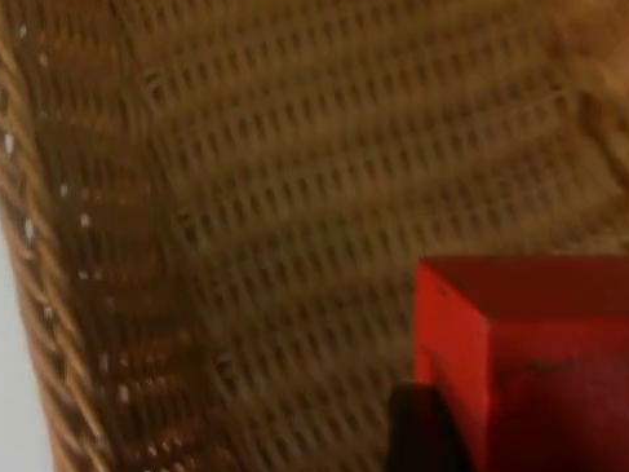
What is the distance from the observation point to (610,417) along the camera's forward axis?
9.0 cm

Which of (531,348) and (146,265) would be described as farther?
(146,265)

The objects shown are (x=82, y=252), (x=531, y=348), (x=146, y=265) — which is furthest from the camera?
(x=146, y=265)

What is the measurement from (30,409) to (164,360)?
6.0cm

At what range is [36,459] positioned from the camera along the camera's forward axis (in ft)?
0.815

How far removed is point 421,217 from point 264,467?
0.286ft

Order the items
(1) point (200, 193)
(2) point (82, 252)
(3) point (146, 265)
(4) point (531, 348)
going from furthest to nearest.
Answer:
(1) point (200, 193) → (3) point (146, 265) → (2) point (82, 252) → (4) point (531, 348)

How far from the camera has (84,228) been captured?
209 mm

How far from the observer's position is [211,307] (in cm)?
24.3

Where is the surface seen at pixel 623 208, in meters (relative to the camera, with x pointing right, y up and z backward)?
(0.090, 0.008, -0.235)

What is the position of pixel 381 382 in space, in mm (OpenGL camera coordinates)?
(20, -43, -233)

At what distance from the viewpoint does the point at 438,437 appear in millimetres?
98

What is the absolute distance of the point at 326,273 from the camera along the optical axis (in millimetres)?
241

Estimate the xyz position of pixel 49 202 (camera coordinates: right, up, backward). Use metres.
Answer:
(-0.067, 0.009, -0.200)

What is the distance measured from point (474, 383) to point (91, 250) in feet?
0.453

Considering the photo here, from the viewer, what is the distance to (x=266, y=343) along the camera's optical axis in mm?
239

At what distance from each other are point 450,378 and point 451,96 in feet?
0.516

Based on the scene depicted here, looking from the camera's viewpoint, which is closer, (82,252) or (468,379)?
(468,379)

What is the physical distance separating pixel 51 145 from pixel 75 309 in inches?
1.84

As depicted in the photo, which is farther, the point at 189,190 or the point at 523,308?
the point at 189,190

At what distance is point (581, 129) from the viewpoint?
0.791ft

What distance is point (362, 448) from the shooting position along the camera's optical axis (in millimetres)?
229
